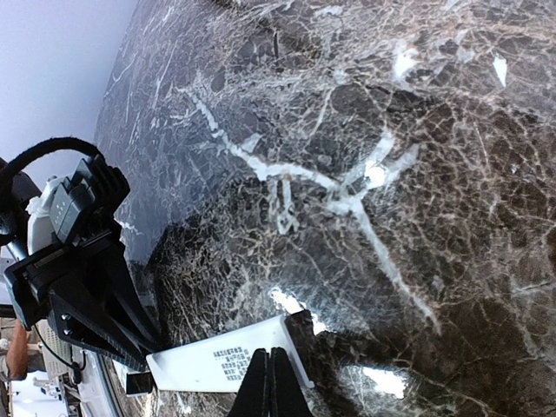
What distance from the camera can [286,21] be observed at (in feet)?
0.40

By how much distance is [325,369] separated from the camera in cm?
8.9

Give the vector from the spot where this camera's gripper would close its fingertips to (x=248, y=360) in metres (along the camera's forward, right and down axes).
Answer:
(0.016, -0.009, 0.009)

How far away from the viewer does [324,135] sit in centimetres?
10.1

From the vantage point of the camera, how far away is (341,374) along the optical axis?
84 millimetres

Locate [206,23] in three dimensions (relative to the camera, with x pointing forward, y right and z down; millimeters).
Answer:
(193, -48, -141)

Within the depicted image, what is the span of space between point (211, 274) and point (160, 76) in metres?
0.21

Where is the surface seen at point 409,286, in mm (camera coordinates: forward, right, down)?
(73, 38, 21)

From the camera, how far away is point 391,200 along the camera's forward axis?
3.15 inches

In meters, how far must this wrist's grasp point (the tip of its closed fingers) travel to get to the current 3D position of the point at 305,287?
0.03

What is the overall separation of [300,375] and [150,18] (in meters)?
0.48

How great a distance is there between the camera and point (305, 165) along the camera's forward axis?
0.348 feet

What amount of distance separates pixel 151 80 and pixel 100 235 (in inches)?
6.96

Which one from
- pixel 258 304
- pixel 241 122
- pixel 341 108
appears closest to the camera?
pixel 341 108

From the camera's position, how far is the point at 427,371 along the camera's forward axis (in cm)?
6.4

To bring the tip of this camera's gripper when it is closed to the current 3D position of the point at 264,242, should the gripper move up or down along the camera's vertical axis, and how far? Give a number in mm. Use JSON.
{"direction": "up", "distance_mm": 39}

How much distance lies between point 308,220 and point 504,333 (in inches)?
2.79

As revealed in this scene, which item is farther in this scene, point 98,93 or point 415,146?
point 98,93

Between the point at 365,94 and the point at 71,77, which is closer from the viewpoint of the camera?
the point at 365,94

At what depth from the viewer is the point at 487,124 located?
0.06m

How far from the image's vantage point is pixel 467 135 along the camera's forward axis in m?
0.06

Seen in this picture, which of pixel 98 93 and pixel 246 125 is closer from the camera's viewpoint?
pixel 246 125

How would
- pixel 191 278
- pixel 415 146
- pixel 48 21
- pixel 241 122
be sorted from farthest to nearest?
pixel 48 21 → pixel 191 278 → pixel 241 122 → pixel 415 146

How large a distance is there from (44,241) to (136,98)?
0.722ft

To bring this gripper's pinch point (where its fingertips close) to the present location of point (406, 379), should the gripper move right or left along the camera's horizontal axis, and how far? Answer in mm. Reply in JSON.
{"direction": "right", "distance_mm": 38}

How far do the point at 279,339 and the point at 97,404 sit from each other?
0.55m

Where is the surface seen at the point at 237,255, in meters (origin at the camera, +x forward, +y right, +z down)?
(0.130, -0.014, 0.021)
